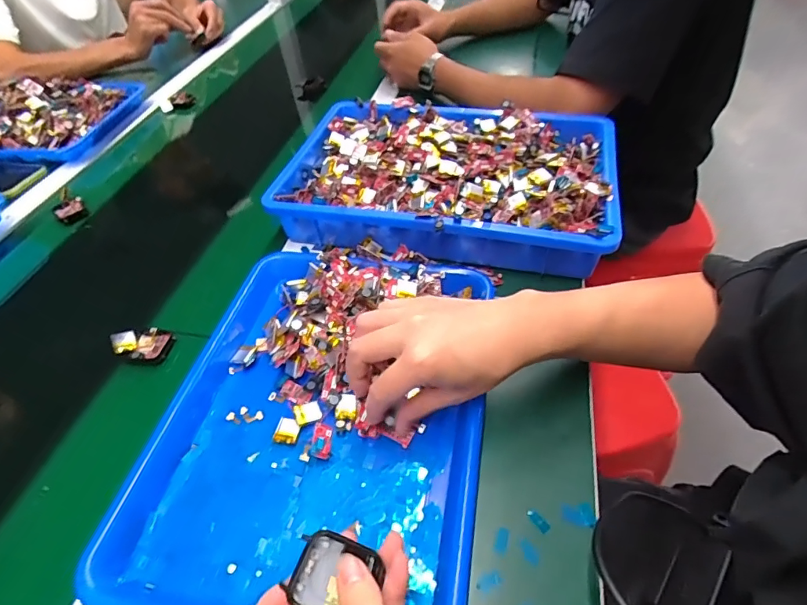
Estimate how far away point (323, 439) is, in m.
0.36
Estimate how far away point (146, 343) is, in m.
0.45
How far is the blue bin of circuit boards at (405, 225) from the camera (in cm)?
55.8
